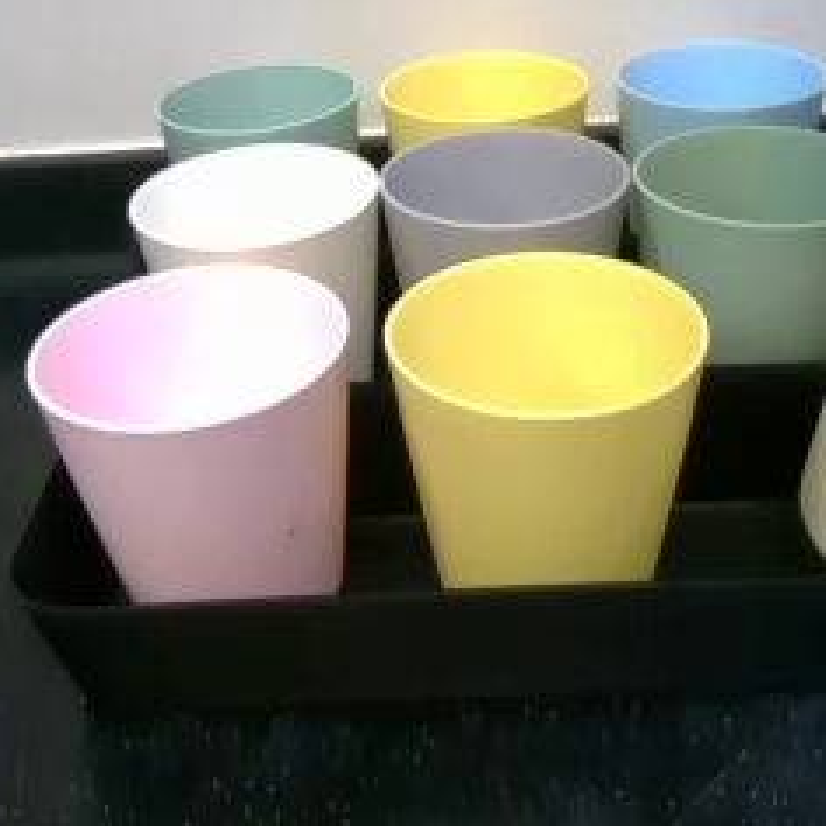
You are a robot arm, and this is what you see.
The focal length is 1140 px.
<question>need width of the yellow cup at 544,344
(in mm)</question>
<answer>64</answer>
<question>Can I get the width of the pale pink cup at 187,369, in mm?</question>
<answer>67</answer>
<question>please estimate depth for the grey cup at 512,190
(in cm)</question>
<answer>37.2</answer>
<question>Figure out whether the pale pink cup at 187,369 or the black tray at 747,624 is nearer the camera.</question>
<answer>black tray</answer>
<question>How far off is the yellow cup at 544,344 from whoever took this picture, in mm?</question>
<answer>303</answer>
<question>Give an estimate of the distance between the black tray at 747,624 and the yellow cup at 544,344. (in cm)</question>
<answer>8.9</answer>
